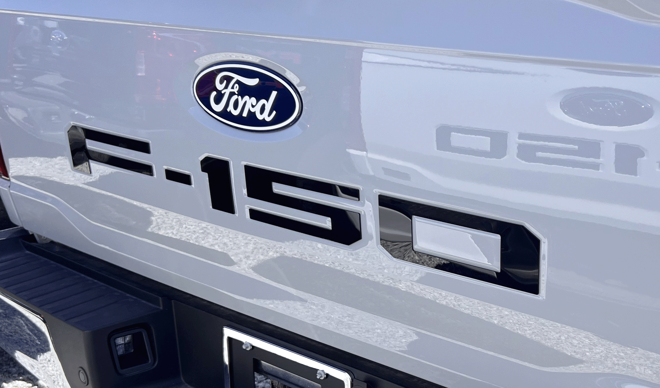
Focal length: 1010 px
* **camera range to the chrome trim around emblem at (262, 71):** 1.9 metres
